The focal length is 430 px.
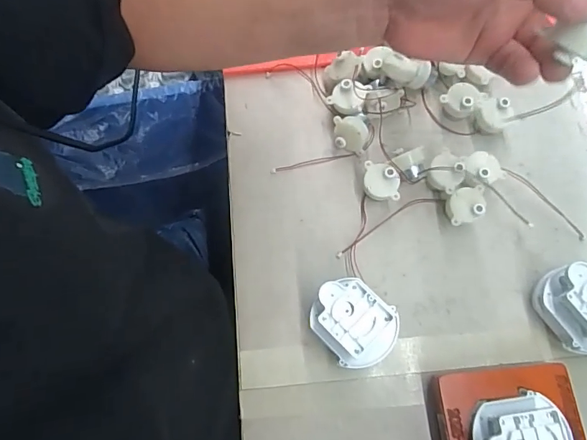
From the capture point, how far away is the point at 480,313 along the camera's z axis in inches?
14.76

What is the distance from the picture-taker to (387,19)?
0.885 ft

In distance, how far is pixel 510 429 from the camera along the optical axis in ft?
0.980

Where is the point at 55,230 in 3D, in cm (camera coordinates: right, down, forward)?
(-13.1, 0.6, 23.5)

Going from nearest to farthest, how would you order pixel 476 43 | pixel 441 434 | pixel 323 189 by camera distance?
pixel 476 43 < pixel 441 434 < pixel 323 189

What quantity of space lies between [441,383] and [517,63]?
0.766ft

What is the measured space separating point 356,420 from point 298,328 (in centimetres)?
8.8

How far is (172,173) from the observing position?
2.595 ft

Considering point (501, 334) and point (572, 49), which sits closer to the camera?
point (572, 49)

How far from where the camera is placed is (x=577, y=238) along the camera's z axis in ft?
1.287

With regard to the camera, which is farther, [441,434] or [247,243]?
[247,243]

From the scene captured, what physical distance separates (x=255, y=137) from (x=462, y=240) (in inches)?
8.65

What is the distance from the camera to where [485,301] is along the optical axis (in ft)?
1.242

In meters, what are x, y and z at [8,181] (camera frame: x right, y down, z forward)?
(-0.145, -0.020, 0.217)

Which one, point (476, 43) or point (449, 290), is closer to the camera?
point (476, 43)

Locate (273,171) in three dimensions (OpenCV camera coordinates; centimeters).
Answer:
(-1.9, -4.8, 41.8)

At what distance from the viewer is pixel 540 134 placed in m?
0.421

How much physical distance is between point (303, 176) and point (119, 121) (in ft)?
1.275

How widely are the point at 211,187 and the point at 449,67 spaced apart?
610 millimetres

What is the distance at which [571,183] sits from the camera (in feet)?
1.338

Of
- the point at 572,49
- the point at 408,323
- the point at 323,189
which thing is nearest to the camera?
the point at 572,49

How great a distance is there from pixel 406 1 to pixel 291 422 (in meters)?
0.319

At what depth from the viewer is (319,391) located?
0.360 meters
